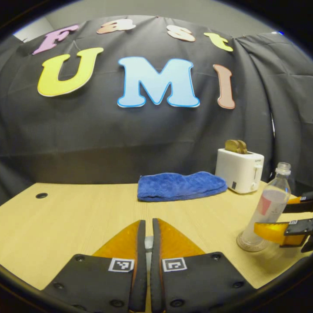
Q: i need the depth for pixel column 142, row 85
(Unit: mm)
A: 546
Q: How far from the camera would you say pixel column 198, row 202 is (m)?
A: 0.436
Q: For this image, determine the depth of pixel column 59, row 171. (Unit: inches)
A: 21.1
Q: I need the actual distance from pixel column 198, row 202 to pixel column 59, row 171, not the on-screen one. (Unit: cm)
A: 61.7
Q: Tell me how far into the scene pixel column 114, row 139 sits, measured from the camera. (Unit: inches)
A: 22.0
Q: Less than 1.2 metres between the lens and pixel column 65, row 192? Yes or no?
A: yes
